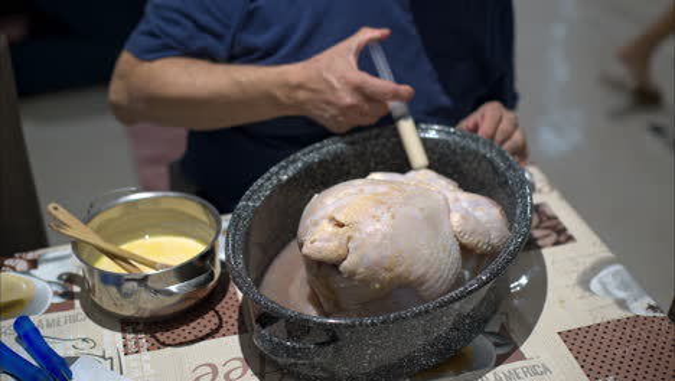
* **width of the raw turkey at [378, 247] (m):** 0.19
* **estimated width of the silver metal pot (m):** 0.18
* **the silver metal pot depth (m):** 1.38
